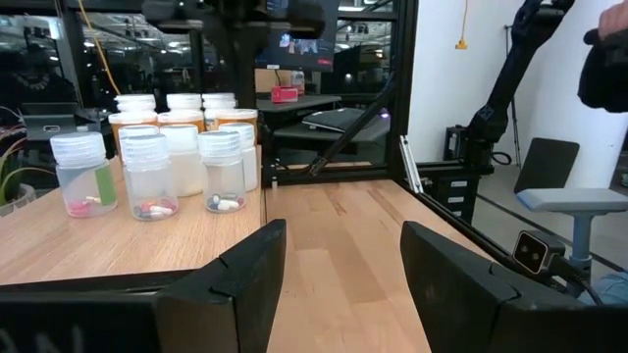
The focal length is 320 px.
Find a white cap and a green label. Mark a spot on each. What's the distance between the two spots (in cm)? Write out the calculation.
White cap: pixel (182, 133), depth ≈ 28.0 cm
Green label: pixel (103, 172), depth ≈ 23.0 cm
Difference across the image ≈ 5.1 cm
Depth difference = 28.0 − 23.0 = 5.0 cm
Total distance = √(difference across the image² + depth difference²) = √(5.1² + 5.0²) = 7.1 cm
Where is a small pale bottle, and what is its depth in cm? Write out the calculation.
Position in the image: (83, 171)
Opposite edges: (73, 132), (94, 216)
Apparent size = √((94 − 73)² + (216 − 132)²) = 87 px
Actual size ≈ 6.2 cm
Distance = focal length × actual size ÷ apparent size = 320 × 6.2 ÷ 87 = 22.8 cm
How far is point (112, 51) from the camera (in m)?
2.565
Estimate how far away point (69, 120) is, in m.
1.470
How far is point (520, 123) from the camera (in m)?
2.723
